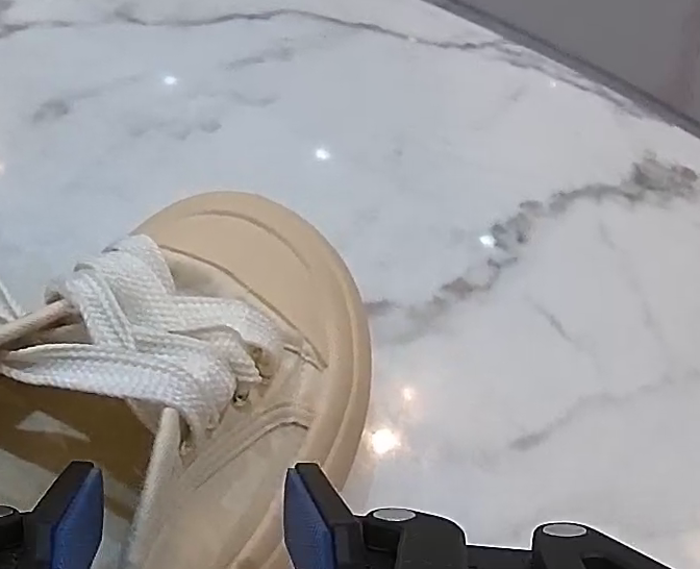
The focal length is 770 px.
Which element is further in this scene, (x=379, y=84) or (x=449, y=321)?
(x=379, y=84)

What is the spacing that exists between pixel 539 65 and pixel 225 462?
41.9 cm

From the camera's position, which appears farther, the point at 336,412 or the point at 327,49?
the point at 327,49

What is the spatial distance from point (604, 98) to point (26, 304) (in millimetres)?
408

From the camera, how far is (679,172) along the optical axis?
1.573 feet

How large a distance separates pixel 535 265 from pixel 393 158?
3.62 inches

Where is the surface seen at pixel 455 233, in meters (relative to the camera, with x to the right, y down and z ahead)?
(0.051, -0.024, 0.376)

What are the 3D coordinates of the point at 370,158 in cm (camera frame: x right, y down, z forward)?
(1.1, -6.4, 39.9)

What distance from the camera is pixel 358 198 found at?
37.4 cm

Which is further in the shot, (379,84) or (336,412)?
(379,84)

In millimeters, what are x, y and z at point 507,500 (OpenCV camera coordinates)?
(61, 80, 283)

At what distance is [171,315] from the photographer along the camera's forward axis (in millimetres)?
193

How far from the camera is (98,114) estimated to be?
1.216 ft

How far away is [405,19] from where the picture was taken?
1.703 ft

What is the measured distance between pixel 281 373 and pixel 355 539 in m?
0.109

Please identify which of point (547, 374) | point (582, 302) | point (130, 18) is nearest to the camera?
point (547, 374)

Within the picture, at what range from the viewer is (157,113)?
0.384 metres

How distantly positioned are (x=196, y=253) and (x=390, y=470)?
0.351 ft

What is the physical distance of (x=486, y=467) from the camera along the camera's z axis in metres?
0.291

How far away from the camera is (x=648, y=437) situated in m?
0.322

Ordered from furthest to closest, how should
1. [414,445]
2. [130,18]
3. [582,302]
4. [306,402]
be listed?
[130,18]
[582,302]
[414,445]
[306,402]

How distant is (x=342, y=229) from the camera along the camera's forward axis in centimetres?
35.8

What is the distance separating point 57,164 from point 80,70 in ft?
0.267
